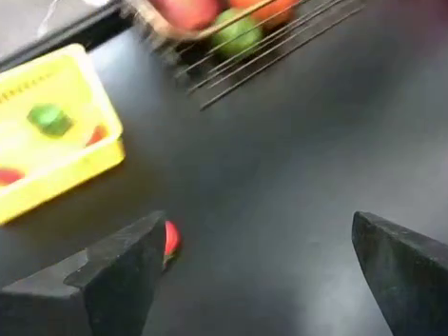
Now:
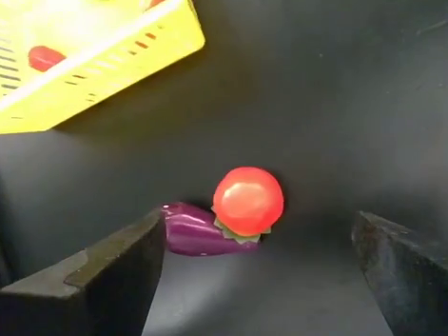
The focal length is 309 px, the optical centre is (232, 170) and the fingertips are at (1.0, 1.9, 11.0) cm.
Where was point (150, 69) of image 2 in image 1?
[82, 178]
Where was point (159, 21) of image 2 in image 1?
[98, 151]
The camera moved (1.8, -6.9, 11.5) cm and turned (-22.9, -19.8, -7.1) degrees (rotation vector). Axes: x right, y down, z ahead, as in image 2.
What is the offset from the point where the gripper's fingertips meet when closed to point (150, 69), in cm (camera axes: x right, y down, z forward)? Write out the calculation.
In image 1: (82, 178)
Lens distortion: small
Corrected for the turn = (82, 178) rotated by (22.9, 19.8, 7.1) degrees = (201, 41)
Disparity in x = 201 - 150 = 51 px
Pixels from centre = 201 - 232 = -31 px
Depth = (focal length * move right - pixels from centre * move ahead) / disparity = (309 * 1.8 - (-31) * 11.5) / 51 = (556.2 - (-356.5)) / 51 = 912.7 / 51 = 17.9 cm
Right of the camera = (x - centre x) * depth / focal length = (150 - 232) * 17.9 / 309 = -4.8 cm
Down from the camera = (y - centre y) * depth / focal length = (69 - 170) * 17.9 / 309 = -5.9 cm
From the fingertips = (right, down, depth) - fingertips = (-4.8, -5.9, 17.9) - (1.0, 1.9, 11.0) = (-5.8, -7.8, 6.9) cm
If I closed now, would that point be between the fingertips? no
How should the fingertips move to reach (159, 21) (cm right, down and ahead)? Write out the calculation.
In image 1: (98, 151)
Lens distortion: small
Corrected for the turn = (98, 151) rotated by (22.9, 19.8, 7.1) degrees = (216, 12)
Disparity in x = 216 - 159 = 57 px
Pixels from centre = 216 - 232 = -16 px
Depth = (focal length * move right - pixels from centre * move ahead) / disparity = (309 * 1.8 - (-16) * 11.5) / 57 = (556.2 - (-184)) / 57 = 740.2 / 57 = 13.0 cm
Right of the camera = (x - centre x) * depth / focal length = (159 - 232) * 13.0 / 309 = -3.1 cm
Down from the camera = (y - centre y) * depth / focal length = (21 - 170) * 13.0 / 309 = -6.3 cm
From the fingertips = (right, down, depth) - fingertips = (-3.1, -6.3, 13.0) - (1.0, 1.9, 11.0) = (-4.1, -8.2, 2.0) cm
If I closed now, would that point be between the fingertips? no
